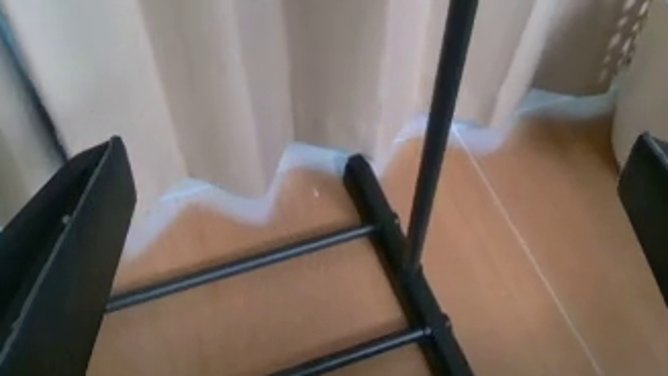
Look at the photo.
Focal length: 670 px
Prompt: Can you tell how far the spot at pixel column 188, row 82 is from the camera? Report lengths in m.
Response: Roughly 0.781 meters.

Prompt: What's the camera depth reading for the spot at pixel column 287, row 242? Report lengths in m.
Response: The spot at pixel column 287, row 242 sits about 0.939 meters away.

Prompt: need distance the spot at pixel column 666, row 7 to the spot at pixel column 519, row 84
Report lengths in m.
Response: ~0.237 meters

